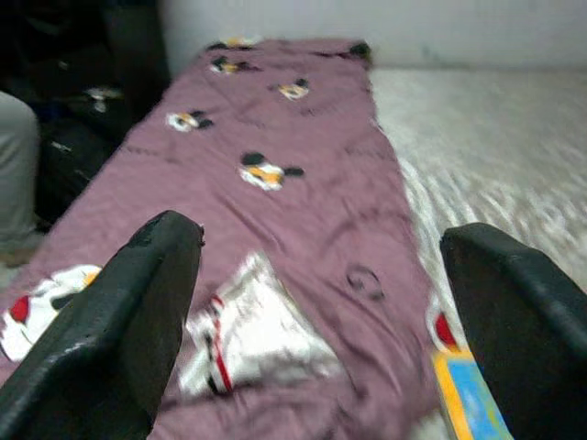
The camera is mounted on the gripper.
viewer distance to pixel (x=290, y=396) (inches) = 14
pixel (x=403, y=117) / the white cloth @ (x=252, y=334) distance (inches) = 31
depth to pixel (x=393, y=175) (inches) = 29
